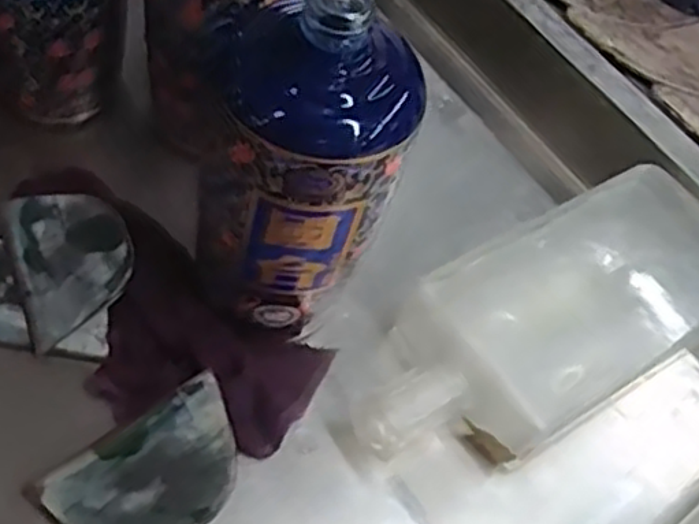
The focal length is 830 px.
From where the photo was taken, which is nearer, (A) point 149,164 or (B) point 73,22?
(B) point 73,22

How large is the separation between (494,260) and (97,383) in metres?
0.201

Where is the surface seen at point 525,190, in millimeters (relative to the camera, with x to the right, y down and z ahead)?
(107, -45, 528)

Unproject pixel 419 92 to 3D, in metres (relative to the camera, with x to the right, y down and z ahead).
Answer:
(0.026, -0.064, 0.312)

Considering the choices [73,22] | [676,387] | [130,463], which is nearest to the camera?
[130,463]

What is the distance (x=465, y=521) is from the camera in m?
0.400

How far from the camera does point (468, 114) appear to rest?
536mm

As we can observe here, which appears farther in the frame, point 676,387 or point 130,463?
point 676,387

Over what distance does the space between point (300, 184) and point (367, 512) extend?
168mm

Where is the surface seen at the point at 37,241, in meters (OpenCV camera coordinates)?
(-0.157, -0.010, 0.405)

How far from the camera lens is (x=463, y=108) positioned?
0.536 meters

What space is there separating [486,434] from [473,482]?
0.023 meters

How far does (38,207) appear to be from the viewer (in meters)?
0.409

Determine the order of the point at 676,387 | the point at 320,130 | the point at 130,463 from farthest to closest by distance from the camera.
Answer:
the point at 676,387
the point at 130,463
the point at 320,130

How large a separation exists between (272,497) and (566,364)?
0.151 m

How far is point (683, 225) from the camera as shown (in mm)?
460

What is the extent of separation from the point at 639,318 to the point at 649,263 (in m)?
0.031

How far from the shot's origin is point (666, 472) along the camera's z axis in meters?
0.425

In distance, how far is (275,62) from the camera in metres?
0.312

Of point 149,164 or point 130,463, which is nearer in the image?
point 130,463

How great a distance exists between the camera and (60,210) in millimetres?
410

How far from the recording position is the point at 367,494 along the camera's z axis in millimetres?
396

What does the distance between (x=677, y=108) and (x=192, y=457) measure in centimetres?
36.1
